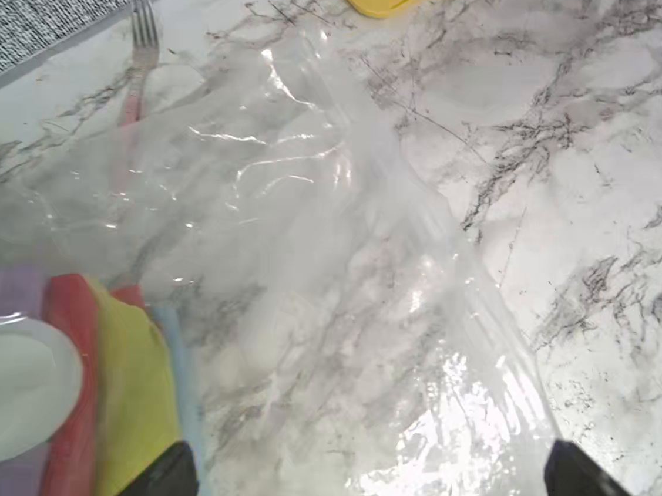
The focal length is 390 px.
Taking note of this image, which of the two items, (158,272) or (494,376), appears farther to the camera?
(158,272)

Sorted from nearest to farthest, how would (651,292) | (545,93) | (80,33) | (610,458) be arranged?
(610,458) → (651,292) → (545,93) → (80,33)

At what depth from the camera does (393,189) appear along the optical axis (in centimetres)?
34.5

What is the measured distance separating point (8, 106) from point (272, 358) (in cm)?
33.9

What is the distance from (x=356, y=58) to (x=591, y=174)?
24.3cm

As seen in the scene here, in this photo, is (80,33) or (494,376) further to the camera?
(80,33)

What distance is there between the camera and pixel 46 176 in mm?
371

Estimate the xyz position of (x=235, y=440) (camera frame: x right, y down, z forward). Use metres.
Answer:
(-0.070, 0.134, 0.304)

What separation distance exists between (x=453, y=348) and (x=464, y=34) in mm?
289

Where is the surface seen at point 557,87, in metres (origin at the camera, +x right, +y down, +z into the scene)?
(0.222, -0.146, 0.361)

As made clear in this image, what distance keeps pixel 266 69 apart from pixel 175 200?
0.485 feet

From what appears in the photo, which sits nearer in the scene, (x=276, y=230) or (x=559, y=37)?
(x=276, y=230)

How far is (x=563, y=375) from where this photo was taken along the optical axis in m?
0.297

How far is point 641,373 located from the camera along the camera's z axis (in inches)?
11.53

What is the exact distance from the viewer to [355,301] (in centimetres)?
32.3

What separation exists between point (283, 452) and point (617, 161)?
37.0 centimetres

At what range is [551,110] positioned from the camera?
0.355 metres

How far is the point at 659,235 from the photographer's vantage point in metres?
0.319

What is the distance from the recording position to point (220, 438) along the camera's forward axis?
30.5 centimetres

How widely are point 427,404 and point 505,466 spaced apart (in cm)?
6.9

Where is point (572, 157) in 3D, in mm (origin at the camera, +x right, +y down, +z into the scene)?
(223, -78, 342)

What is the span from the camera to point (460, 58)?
14.75 inches

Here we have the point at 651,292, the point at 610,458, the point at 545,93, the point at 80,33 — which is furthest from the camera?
the point at 80,33
